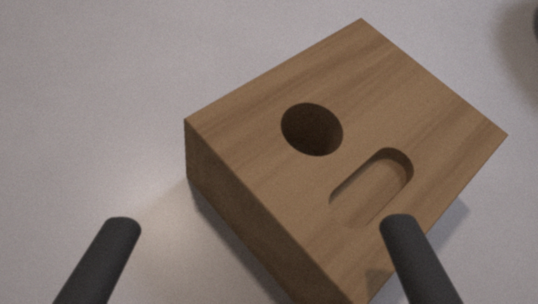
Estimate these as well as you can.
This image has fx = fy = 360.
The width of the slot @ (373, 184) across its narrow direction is 2 cm.
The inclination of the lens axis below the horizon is 58°.
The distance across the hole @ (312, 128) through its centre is 3 cm.
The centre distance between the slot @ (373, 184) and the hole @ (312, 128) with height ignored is 4 cm.
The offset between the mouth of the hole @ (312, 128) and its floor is 3 cm.
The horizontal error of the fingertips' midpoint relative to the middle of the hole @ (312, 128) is 6 cm.
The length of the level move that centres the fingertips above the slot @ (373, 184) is 6 cm.
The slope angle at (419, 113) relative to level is 0°.
